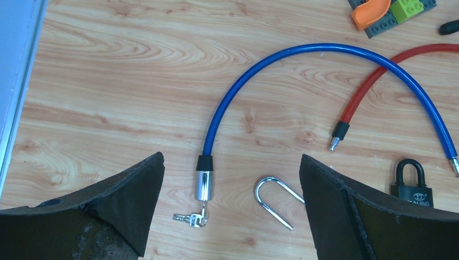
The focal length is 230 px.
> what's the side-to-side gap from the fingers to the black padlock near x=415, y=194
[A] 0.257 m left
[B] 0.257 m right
B
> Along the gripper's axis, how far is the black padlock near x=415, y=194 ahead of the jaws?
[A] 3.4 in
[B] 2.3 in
B
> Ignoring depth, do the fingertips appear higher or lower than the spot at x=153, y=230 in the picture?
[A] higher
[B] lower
A
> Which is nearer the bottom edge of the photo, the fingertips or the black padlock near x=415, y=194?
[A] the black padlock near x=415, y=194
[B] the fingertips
A
